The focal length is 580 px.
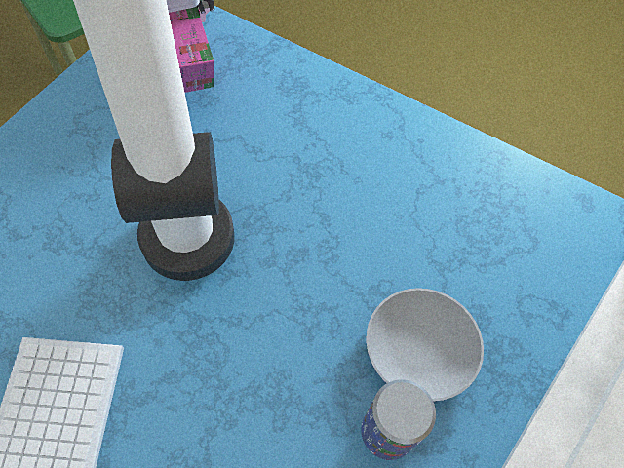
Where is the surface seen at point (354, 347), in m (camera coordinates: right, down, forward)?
(0.055, 0.149, 0.766)

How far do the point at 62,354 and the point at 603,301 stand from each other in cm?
71.0

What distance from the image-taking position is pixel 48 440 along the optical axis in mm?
684

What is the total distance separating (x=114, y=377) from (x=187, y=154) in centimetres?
30.1

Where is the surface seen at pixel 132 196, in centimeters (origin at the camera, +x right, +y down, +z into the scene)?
(-20.2, -4.2, 65.0)

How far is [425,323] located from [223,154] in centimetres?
39.9

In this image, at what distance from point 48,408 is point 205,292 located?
23.8 cm

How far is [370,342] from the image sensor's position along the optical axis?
74.2cm

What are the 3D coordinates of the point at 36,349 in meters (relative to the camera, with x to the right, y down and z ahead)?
(-0.350, 0.147, 0.733)

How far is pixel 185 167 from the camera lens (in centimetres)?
64.9

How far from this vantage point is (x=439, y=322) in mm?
780

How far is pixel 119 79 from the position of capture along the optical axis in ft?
1.749

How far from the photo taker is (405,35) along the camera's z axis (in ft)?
7.006

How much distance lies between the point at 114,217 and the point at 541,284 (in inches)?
24.25

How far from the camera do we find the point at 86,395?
2.330ft

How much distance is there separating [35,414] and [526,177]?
2.492ft

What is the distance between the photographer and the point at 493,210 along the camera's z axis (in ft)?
2.875

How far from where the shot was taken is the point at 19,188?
86.8cm
